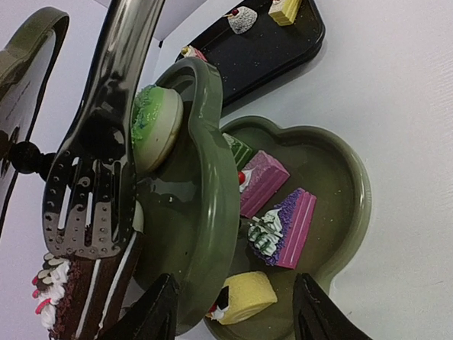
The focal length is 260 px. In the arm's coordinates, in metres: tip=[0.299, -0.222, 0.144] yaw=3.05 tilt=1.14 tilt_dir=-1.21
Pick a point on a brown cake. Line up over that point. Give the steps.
Brown cake: pixel (72, 309)
Spot straight below the gripper: (357, 277)
Error right in the picture ≈ -0.056 m
Error up in the picture ≈ -0.020 m
Picture right, in the arm's axes = (cos(yaw), sin(yaw)) = (cos(3.05), sin(3.05)) = (-0.996, 0.091)
Picture up, in the arm's axes = (-sin(yaw), cos(yaw)) = (-0.091, -0.996)
Move = error right · picture right + error up · picture up = -0.056 · (-0.996, 0.091) + (-0.020) · (-0.091, -0.996) = (0.058, 0.015) m
New position = tip + move = (0.299, -0.222) + (0.058, 0.015) = (0.357, -0.207) m
Distance to move = √(0.058² + 0.015²) = 0.060 m
Lined up to begin with (within 0.02 m)? 0.060 ≥ 0.02, so no
